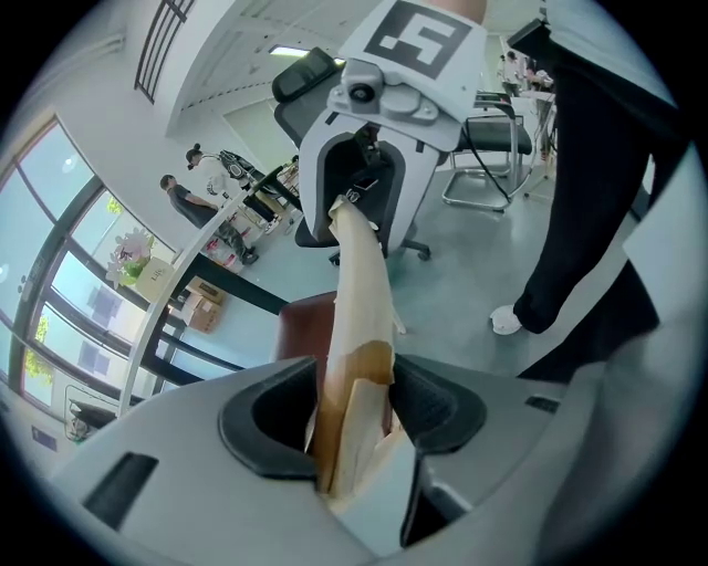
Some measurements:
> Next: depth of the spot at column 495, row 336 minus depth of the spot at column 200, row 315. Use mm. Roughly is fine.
-921 mm
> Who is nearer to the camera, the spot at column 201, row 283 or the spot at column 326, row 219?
the spot at column 326, row 219
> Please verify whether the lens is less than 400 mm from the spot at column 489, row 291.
no
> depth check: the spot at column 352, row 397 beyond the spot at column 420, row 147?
no
